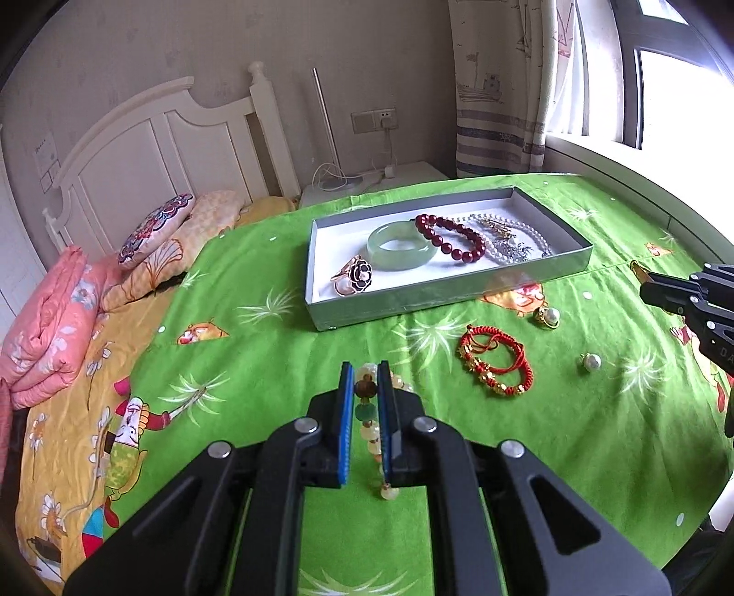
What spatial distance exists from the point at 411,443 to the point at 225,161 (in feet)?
3.85

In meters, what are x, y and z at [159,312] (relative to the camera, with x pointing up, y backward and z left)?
(-0.030, -0.637, 0.578)

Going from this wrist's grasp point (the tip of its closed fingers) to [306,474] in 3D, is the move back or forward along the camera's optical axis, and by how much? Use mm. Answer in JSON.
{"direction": "back", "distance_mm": 69}

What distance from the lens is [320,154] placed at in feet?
3.25

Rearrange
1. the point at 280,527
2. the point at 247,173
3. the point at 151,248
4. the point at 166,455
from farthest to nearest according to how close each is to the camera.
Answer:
1. the point at 247,173
2. the point at 151,248
3. the point at 166,455
4. the point at 280,527

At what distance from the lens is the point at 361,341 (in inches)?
9.06

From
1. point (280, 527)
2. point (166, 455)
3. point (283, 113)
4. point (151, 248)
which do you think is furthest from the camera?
point (283, 113)

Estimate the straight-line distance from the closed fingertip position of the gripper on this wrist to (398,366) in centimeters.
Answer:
7.9

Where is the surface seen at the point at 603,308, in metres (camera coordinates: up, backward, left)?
(-0.007, -0.199, -0.226)

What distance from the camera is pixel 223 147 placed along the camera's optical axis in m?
0.87

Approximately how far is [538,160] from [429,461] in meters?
0.75

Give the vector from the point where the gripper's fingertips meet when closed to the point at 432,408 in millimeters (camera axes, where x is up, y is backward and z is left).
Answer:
(-36, -45, -44)

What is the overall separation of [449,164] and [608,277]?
1.02 meters

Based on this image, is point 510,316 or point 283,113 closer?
point 510,316

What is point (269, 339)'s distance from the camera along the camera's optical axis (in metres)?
0.25

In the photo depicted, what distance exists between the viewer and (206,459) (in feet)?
0.19

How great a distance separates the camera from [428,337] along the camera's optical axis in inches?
8.60

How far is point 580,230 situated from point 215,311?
18.84 inches

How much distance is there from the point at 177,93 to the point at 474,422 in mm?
1290

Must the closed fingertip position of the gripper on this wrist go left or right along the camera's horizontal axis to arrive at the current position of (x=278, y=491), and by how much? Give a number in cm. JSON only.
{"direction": "left", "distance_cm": 1.9}

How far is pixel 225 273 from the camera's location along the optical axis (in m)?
0.35

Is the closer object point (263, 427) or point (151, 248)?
point (263, 427)

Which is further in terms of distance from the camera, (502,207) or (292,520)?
(502,207)

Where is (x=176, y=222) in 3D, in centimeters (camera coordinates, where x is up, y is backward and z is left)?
(26.4, -76.0, 63.1)

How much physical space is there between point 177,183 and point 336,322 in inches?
45.12

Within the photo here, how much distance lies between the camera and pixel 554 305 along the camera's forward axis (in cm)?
21.7

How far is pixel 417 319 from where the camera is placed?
0.770ft
